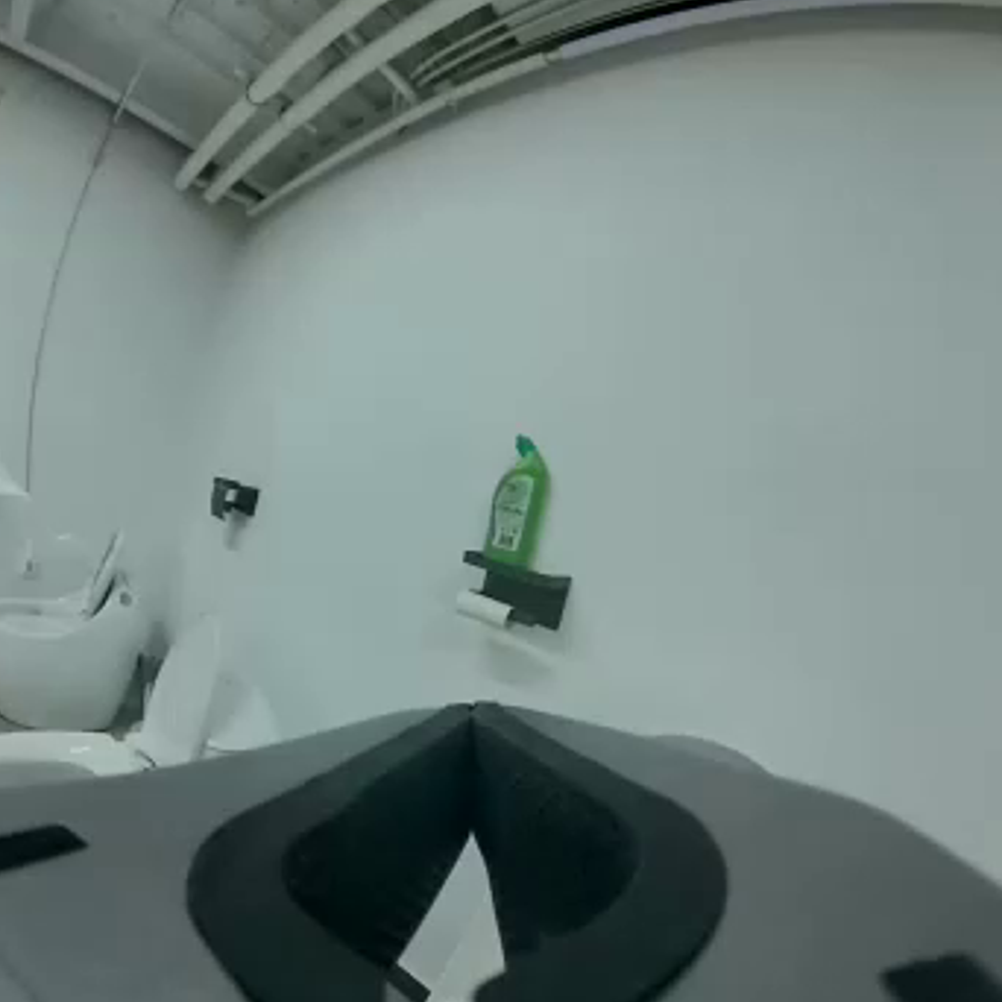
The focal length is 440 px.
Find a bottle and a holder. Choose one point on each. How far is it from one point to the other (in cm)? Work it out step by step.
Bottle: at (517, 511), depth ≈ 77.6 cm
Holder: at (537, 605), depth ≈ 75.6 cm
Gap in the image plane ≈ 16.8 cm
Depth gap = 77.6 - 75.6 = 2.0 cm
Distance = sqrt(gap in the image plane^2 + depth gap^2) = sqrt(16.8^2 + 2.0^2) = 16.9 cm
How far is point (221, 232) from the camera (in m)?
2.217
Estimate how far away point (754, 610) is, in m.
0.554
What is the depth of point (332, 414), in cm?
126.4
